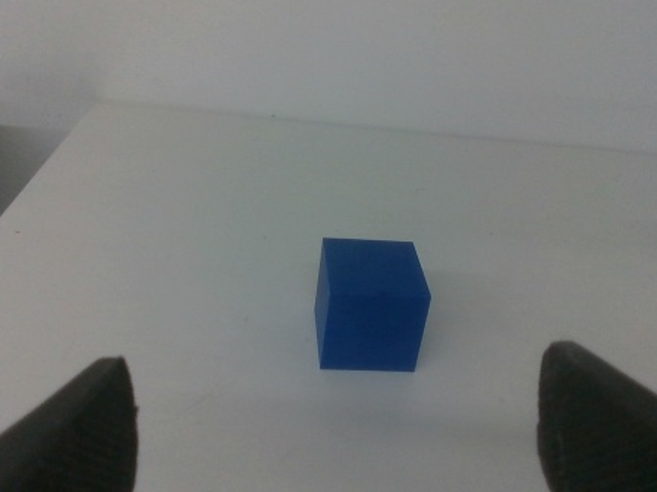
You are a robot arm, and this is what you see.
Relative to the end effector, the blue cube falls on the right.
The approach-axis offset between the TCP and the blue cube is 18.2cm.
